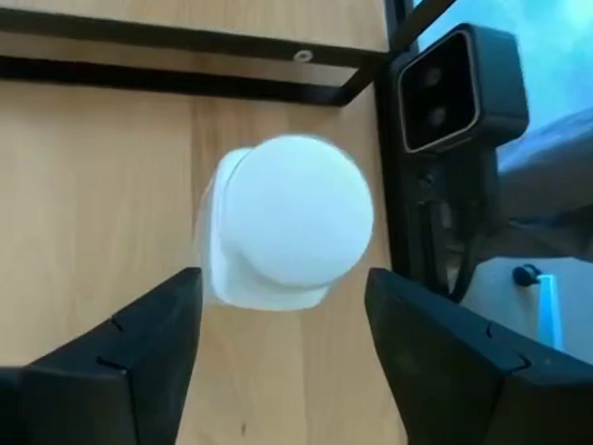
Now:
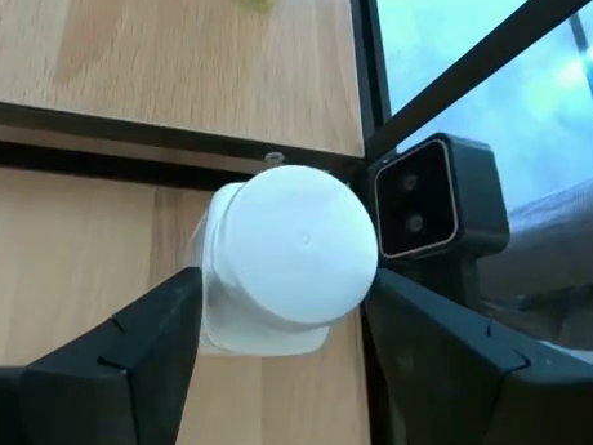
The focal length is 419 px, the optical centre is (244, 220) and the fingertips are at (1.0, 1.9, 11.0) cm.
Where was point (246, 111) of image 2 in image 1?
[275, 8]
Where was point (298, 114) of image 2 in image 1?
[324, 7]
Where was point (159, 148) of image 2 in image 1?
[191, 53]
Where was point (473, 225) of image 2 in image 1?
[493, 111]
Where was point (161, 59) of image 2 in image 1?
out of view
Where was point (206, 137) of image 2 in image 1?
[237, 38]
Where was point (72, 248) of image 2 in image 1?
[121, 161]
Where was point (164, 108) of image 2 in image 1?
[198, 8]
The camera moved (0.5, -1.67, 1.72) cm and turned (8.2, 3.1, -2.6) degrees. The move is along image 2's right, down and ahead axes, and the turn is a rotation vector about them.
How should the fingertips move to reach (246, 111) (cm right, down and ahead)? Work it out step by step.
Match in image 1: (275, 8)
Lens distortion: small
Without the rotation = (275, 8) rotated by (-8.2, -3.1, 2.6) degrees = (259, 80)
Parallax in y = 80 - 111 = -31 px
Pixels from centre = 80 - 220 = -140 px
Depth = (focal length * move down - pixels from centre * move ahead) / parallax = (419 * (-1.67) - (-140) * 1.72) / (-31) = (-699.73 - (-240.8)) / (-31) = -458.93 / (-31) = 14.8 cm
Right of the camera = (x - centre x) * depth / focal length = (246 - 244) * 14.8 / 419 = 0.1 cm
Down from the camera = (y - centre y) * depth / focal length = (111 - 220) * 14.8 / 419 = -3.9 cm
From the fingertips = (right, down, depth) - fingertips = (0.1, -3.9, 14.8) - (1.0, 1.9, 11.0) = (-0.9, -5.8, 3.8) cm
Is that point where the fingertips would close? no
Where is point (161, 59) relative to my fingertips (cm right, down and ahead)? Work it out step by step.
Match in image 1: out of view, so can't triangulate
Estimated depth ~ 15.2 cm
Right of the camera = (x - centre x) * depth / focal length = (161 - 244) * 15.2 / 419 = -3.0 cm
Down from the camera = (y - centre y) * depth / focal length = (59 - 220) * 15.2 / 419 = -5.8 cm
From the fingertips = (right, down, depth) - fingertips = (-3.0, -5.8, 15.2) - (1.0, 1.9, 11.0) = (-4.0, -7.7, 4.2) cm
Is that point where the fingertips would close? no
